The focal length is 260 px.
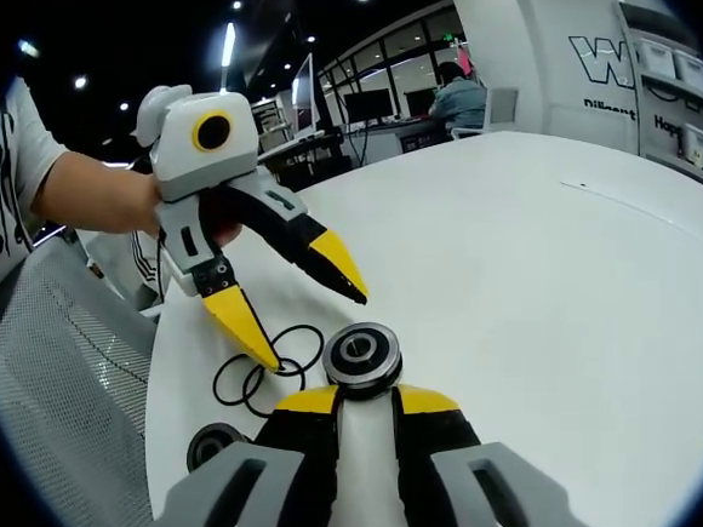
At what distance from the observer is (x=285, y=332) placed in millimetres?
181

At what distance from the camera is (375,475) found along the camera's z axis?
8.4 cm

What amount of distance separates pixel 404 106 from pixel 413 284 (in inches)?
150.10

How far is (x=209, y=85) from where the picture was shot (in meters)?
2.83

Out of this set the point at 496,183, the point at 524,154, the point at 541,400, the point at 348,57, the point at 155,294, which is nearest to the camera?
the point at 541,400

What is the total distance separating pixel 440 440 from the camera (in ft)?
0.20

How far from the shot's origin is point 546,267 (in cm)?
15.9

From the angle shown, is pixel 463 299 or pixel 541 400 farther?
pixel 463 299

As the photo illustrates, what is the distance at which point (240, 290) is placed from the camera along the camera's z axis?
0.12 meters

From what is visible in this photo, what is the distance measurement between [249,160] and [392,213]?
197 millimetres

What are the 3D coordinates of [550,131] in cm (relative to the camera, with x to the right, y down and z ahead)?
(86.1, -58.2, 75.5)

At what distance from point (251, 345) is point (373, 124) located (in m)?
2.59

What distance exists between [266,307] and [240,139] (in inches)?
5.48

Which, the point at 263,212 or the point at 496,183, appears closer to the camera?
the point at 263,212

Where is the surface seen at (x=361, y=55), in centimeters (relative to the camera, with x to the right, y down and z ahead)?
(14.1, -338.0, 315.8)

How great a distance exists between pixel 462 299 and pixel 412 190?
0.25 meters

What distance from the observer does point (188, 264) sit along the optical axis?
118mm

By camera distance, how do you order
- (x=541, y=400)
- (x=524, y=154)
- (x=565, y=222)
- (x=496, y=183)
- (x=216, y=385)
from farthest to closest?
(x=524, y=154) > (x=496, y=183) > (x=565, y=222) > (x=216, y=385) > (x=541, y=400)

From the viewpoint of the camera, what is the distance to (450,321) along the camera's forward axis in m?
0.15

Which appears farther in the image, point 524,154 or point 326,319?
point 524,154

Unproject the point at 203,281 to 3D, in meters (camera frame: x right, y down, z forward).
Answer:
(-0.077, 0.009, 0.117)

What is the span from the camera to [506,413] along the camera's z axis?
89 mm

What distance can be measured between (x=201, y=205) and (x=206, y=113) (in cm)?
6.3
